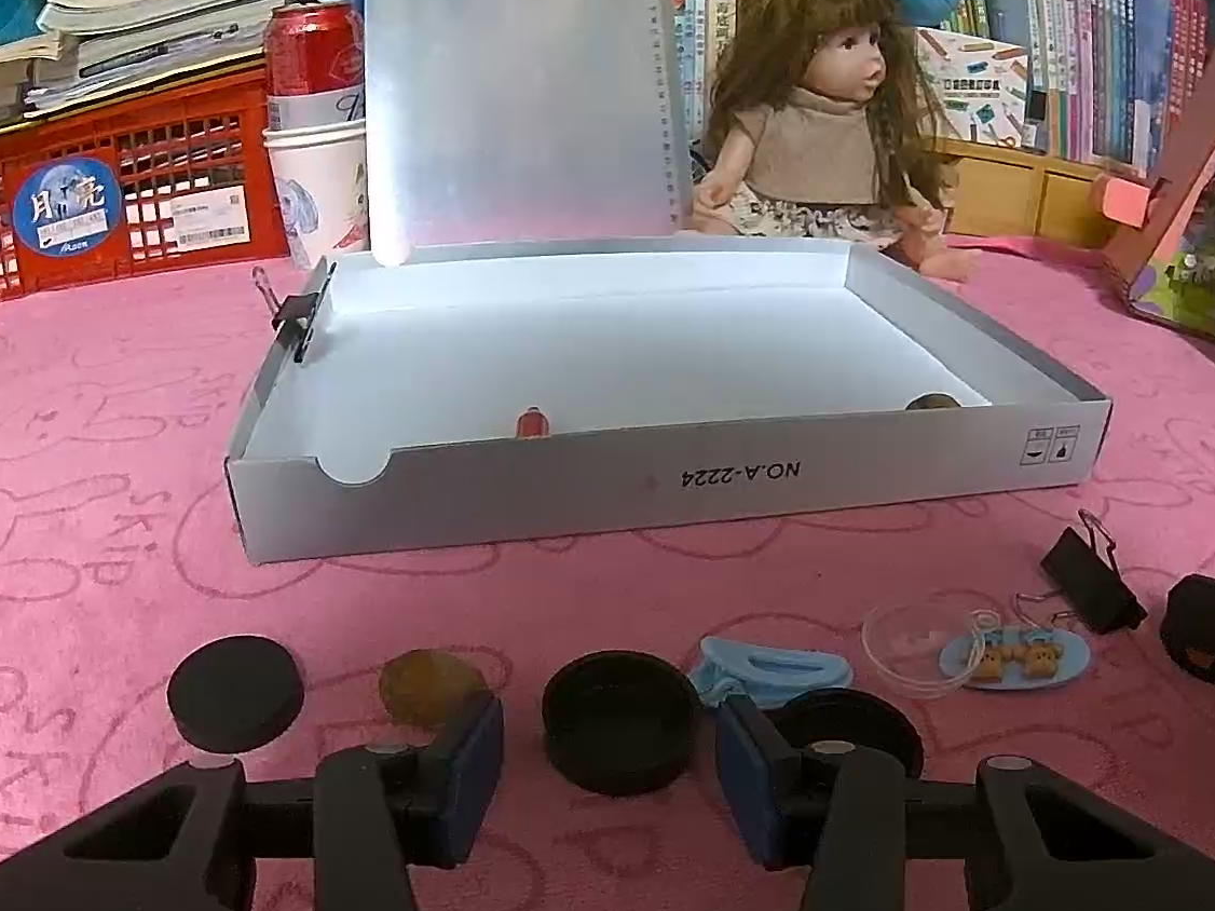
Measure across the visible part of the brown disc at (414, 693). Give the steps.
Real size ≈ 2.1 cm
Edge pixels: (388, 715), (462, 657)
Size in pixels = sqrt((462 - 388)^2 + (715 - 657)^2) = 94 px
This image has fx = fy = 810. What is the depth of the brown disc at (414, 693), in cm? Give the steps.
Depth = focal length * real size / size in pixels = 810 * 2.1 / 94 = 18.1 cm
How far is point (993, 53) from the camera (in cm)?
55.3
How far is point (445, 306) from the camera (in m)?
0.404
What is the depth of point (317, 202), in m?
0.477
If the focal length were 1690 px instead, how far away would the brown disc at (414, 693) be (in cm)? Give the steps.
Depth = focal length * real size / size in pixels = 1690 * 2.1 / 94 = 37.8 cm
